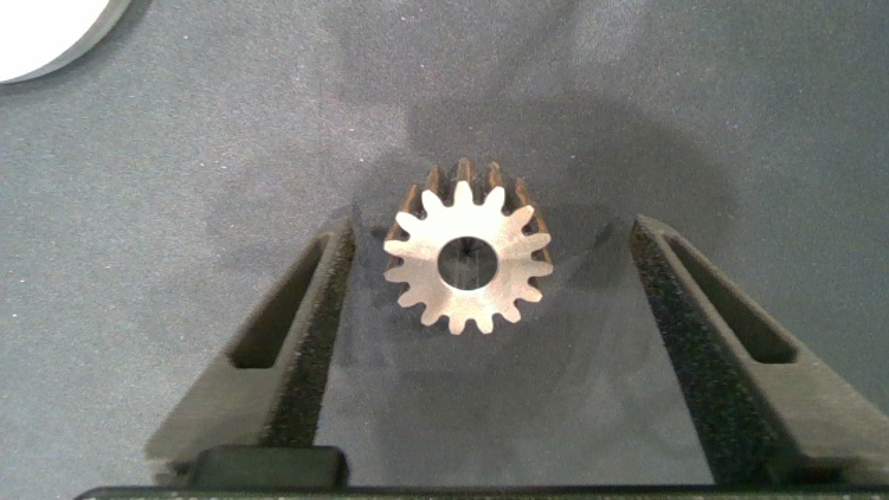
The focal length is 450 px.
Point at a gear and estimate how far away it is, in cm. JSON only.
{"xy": [489, 235], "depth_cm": 10.3}
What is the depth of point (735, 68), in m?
0.114
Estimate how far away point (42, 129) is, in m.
0.127
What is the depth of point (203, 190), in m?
0.132
